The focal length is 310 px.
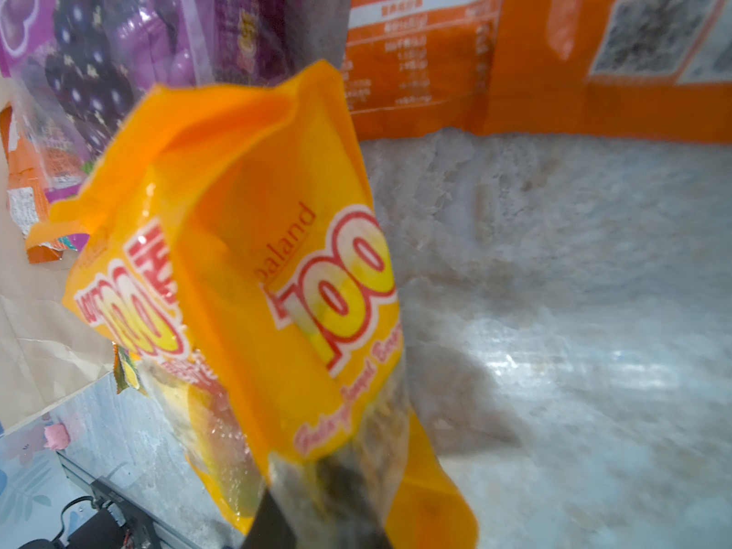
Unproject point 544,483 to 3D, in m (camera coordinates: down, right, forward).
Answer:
(0.080, 0.071, 0.140)

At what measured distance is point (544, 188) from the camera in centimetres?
11.2

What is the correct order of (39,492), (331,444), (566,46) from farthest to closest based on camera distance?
1. (39,492)
2. (566,46)
3. (331,444)

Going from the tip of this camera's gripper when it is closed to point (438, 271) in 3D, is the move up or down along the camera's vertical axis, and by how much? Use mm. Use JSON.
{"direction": "up", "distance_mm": 52}

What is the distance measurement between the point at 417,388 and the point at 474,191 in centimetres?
8.6

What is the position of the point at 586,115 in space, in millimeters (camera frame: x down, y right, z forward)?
(-40, 58, 95)

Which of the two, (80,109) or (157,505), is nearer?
(80,109)

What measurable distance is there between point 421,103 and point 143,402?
36.5cm

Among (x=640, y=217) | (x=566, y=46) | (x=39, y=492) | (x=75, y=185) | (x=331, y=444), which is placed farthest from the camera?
(x=39, y=492)

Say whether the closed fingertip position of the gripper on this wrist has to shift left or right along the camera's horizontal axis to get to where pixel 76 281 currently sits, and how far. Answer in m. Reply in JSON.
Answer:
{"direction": "left", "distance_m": 0.064}

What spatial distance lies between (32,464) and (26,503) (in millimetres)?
71

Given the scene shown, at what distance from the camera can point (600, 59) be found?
82 mm

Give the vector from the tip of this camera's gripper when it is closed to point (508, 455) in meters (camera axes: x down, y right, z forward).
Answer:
(0.022, 0.076, 0.050)

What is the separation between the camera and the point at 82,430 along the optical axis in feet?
1.409

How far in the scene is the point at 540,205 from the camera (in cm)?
11.3

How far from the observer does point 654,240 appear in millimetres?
106

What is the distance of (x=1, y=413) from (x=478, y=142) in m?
0.349

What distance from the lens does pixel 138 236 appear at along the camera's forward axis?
0.053m

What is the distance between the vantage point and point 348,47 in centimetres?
9.5

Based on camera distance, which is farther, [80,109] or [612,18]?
[80,109]

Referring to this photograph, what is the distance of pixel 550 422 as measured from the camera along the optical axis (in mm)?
132

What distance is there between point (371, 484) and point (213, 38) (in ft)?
0.389

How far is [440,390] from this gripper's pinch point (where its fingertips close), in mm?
73

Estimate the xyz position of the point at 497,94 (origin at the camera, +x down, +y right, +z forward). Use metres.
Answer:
(-0.047, 0.035, 0.093)

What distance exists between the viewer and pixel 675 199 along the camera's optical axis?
0.333 feet

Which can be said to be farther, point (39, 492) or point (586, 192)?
point (39, 492)
